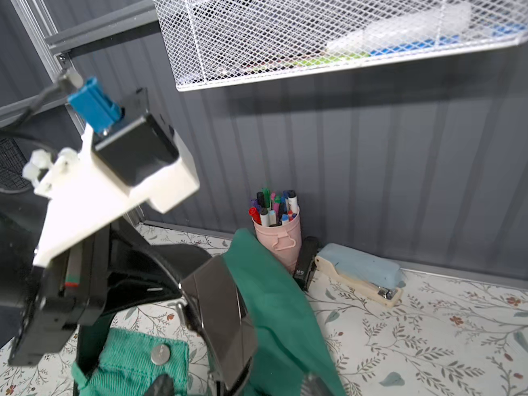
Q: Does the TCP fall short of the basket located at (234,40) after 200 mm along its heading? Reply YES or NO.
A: YES.
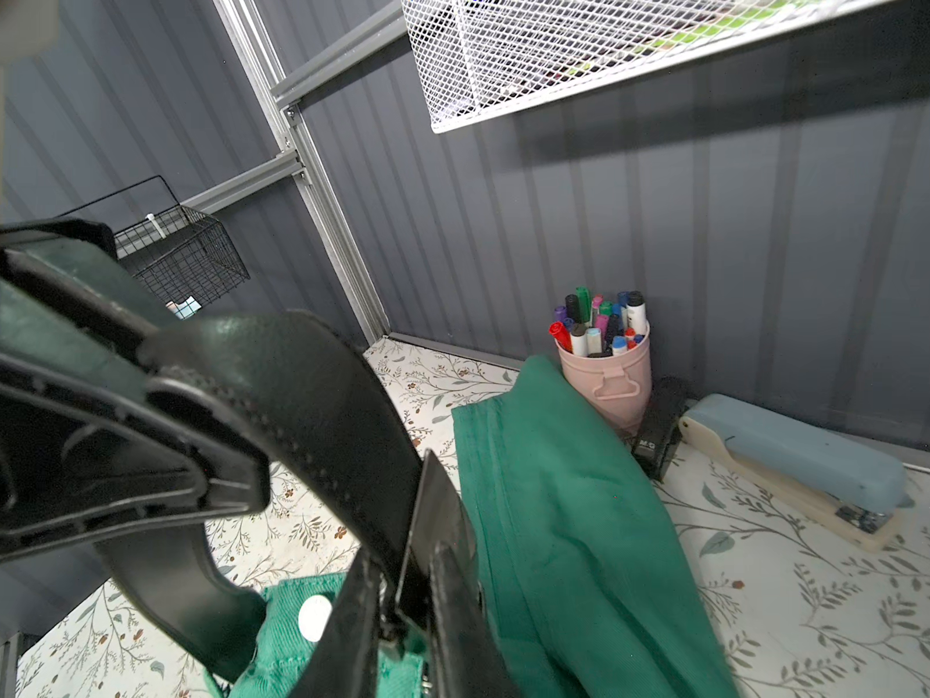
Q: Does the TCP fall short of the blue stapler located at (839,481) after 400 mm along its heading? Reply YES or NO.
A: NO.
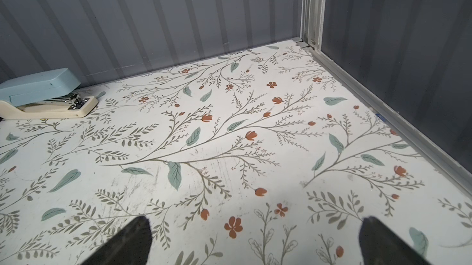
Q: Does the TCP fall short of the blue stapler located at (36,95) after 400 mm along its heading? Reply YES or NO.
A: NO.
